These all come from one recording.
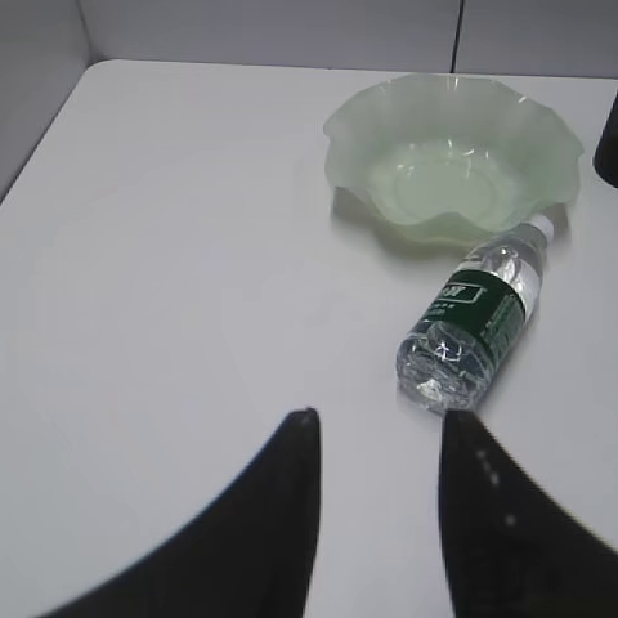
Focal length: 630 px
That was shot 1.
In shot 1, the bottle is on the right.
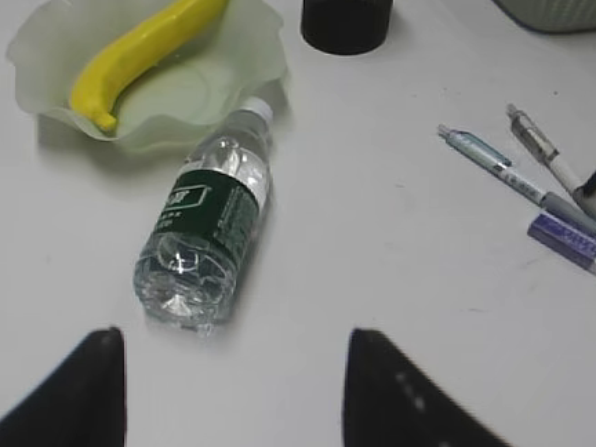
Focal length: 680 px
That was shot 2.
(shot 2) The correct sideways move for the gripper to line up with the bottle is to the left.
